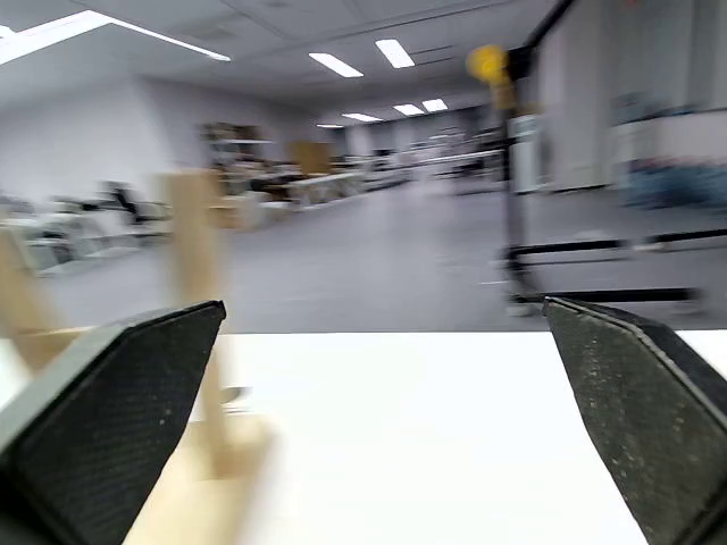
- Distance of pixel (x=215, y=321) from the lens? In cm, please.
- That's 9.1 cm.
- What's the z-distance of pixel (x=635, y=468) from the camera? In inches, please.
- It's about 2.5 in away.
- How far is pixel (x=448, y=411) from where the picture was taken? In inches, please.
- It's about 12.6 in away.
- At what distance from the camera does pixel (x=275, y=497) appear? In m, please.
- Looks like 0.263 m.
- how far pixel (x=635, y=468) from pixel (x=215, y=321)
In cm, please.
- About 9.8 cm.
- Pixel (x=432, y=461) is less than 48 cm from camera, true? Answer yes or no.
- yes
